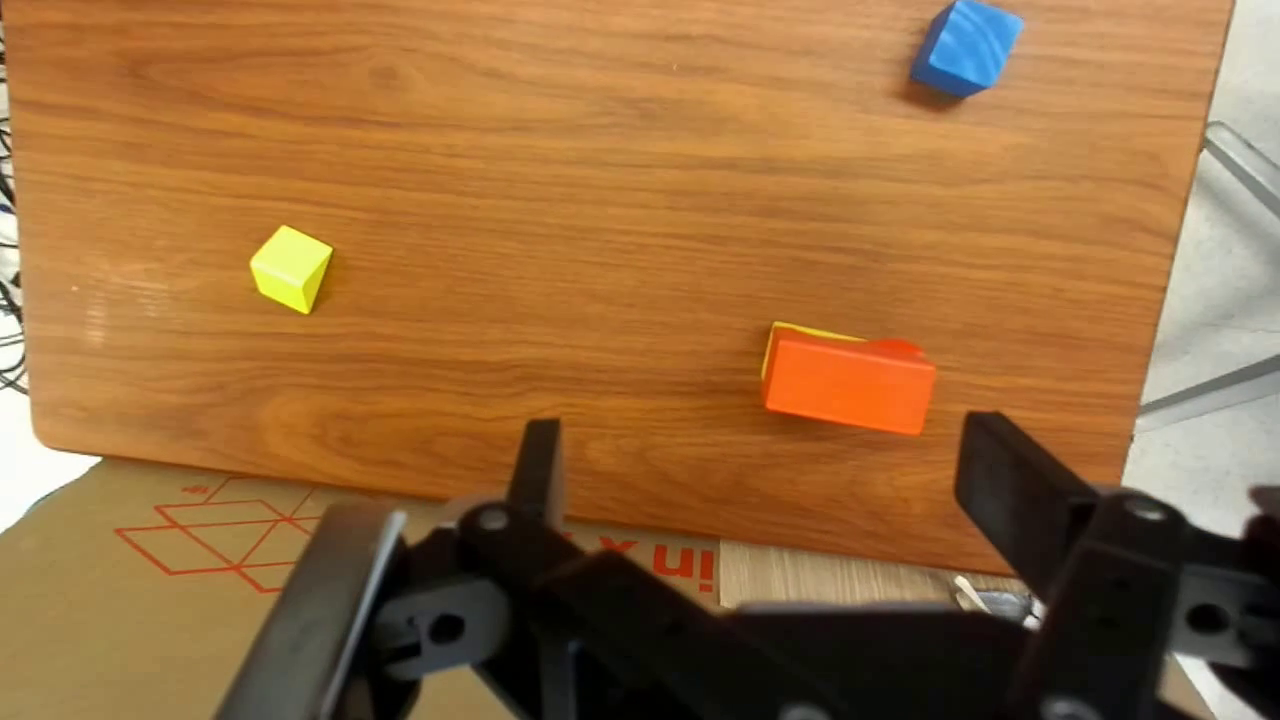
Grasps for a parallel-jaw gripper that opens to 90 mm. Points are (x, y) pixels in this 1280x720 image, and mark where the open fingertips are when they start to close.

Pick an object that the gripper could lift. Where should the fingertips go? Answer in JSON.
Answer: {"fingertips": [[250, 250], [338, 291]]}

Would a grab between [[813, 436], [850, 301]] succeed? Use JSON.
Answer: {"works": true}

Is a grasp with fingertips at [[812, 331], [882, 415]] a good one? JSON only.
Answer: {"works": false, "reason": "too_narrow"}

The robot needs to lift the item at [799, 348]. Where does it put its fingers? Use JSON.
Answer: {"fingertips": [[826, 429], [851, 312]]}

